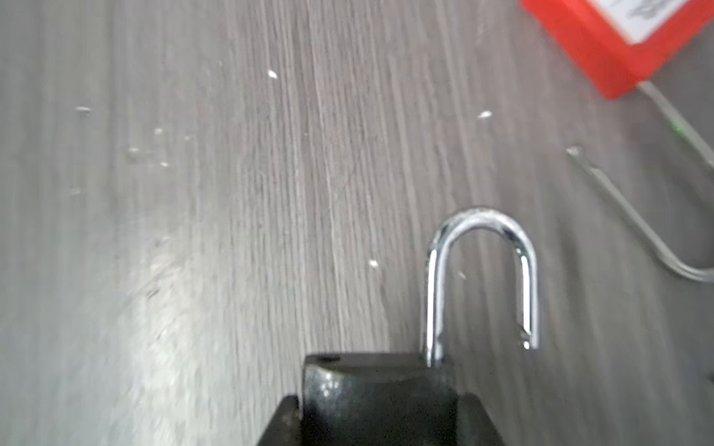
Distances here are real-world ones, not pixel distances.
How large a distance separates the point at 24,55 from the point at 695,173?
0.23 meters

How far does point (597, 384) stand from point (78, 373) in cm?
15.9

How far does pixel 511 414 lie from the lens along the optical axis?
137 millimetres

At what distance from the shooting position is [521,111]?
0.463ft

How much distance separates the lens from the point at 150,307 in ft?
0.49

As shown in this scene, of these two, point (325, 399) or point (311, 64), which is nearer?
point (325, 399)

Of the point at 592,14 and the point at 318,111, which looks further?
the point at 318,111

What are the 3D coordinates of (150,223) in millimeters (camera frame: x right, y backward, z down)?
(-67, -150, -1)

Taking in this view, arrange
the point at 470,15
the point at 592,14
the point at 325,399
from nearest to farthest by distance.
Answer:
the point at 325,399 → the point at 592,14 → the point at 470,15

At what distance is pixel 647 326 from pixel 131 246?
16.3 cm

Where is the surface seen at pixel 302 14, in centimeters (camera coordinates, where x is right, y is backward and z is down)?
(-1.9, -14.9, -6.9)

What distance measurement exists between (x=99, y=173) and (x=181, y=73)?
41 millimetres

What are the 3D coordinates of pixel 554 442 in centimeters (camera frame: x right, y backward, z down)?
(5.8, -13.6, 5.9)

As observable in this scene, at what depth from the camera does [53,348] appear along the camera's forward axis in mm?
150

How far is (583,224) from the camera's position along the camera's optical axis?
0.14 meters

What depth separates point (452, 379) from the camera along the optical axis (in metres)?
0.10

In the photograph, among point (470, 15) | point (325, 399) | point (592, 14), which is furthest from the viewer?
point (470, 15)

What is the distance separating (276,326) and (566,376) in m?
0.09

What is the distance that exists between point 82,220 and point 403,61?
0.384ft

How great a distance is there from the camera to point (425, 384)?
92 millimetres

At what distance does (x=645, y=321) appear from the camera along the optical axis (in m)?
0.14

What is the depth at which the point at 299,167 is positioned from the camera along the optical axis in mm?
146

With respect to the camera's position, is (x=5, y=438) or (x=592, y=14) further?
(x=5, y=438)
